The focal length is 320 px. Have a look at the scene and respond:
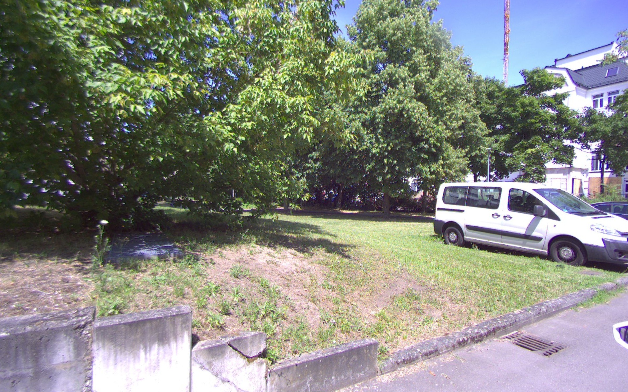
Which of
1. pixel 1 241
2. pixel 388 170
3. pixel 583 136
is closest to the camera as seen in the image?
pixel 1 241

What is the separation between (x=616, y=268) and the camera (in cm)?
681

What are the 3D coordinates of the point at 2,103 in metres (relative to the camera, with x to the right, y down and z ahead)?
(-2.93, -0.85, 3.01)

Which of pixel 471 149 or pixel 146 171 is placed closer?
pixel 146 171

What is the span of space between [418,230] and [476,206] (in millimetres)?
3077

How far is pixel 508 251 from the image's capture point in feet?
28.6

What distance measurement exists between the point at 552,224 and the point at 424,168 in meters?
9.17

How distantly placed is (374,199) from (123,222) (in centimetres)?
2637

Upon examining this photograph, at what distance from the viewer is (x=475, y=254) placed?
7.09 meters

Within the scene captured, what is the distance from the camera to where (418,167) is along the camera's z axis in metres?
16.3

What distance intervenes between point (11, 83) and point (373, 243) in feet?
20.2

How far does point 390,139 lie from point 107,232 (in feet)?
43.6

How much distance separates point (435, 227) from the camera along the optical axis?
10.3m

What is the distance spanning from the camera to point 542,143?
2109cm

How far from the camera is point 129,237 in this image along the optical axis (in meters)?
4.61

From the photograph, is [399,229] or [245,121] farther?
[399,229]

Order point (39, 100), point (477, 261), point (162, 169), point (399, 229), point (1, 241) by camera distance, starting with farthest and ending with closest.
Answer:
point (399, 229), point (477, 261), point (162, 169), point (1, 241), point (39, 100)

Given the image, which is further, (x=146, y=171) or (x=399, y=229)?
(x=399, y=229)

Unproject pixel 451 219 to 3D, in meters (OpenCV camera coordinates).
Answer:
(4.10, 0.61, 9.75)

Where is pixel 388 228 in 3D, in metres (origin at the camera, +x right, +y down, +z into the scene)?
(2.84, 1.13, 12.68)

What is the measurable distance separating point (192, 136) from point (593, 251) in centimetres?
799

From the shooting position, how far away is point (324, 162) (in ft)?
69.6

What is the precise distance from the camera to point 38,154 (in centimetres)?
335
